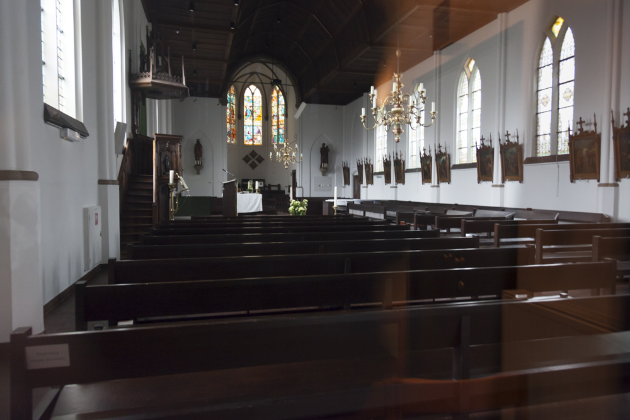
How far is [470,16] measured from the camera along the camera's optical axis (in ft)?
33.9

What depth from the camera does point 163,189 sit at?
29.8 ft

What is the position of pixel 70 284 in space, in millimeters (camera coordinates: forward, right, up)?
(4781, -3006, -921)

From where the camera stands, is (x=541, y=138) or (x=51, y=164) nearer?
(x=51, y=164)

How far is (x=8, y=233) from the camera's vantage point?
2.94m

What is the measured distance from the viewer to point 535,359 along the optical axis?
74.2 inches

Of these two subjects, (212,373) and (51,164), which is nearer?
(212,373)

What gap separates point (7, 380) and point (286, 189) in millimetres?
21693

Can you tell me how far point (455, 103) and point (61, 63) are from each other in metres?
10.4

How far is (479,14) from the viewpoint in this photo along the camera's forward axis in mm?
10188

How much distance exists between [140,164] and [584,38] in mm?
10649

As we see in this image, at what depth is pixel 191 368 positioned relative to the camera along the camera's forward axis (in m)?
1.26

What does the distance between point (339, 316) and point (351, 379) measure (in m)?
0.63

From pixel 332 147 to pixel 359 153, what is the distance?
2230 mm

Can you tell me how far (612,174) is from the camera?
6945mm

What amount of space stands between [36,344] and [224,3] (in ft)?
36.9

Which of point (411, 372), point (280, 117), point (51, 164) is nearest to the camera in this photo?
point (411, 372)

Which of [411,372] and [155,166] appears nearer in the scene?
[411,372]

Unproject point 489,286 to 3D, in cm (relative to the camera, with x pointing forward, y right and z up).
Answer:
(244, 109, -48)

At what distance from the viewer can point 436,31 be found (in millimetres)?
11609

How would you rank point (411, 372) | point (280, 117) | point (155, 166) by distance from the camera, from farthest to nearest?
point (280, 117), point (155, 166), point (411, 372)

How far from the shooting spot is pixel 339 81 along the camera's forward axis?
16.8 metres

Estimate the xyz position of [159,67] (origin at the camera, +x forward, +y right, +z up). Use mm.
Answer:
(9258, -3707, 3385)
